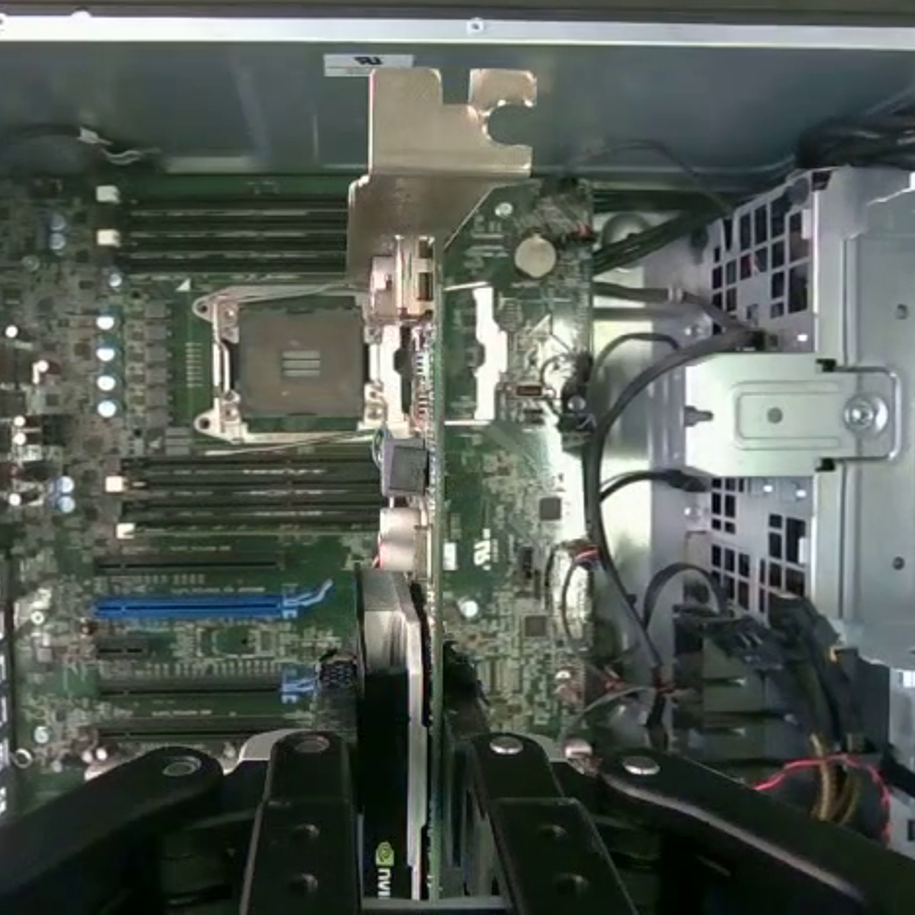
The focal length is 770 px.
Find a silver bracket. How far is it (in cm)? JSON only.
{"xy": [767, 414], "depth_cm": 30.0}
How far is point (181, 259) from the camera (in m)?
0.37
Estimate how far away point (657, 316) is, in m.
0.39
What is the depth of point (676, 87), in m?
0.27
